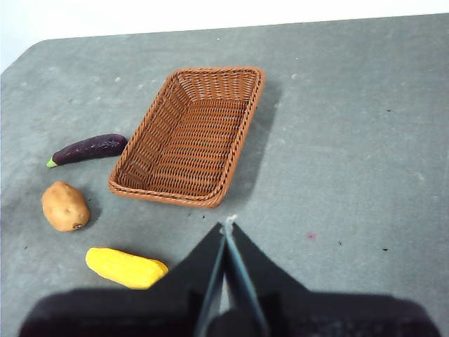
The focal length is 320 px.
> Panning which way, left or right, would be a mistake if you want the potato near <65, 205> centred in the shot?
right
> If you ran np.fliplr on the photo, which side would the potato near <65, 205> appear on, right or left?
right
